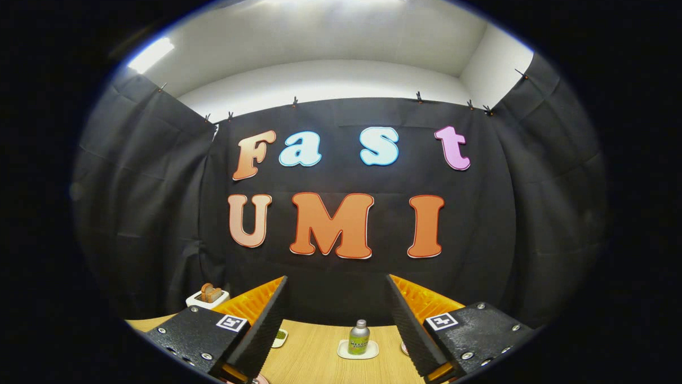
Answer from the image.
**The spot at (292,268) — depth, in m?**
0.770

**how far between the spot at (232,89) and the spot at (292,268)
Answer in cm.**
182.7

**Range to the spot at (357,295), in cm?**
68.3

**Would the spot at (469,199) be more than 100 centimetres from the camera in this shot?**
No.

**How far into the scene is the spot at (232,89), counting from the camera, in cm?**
128.3

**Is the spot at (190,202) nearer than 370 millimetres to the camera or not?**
No.

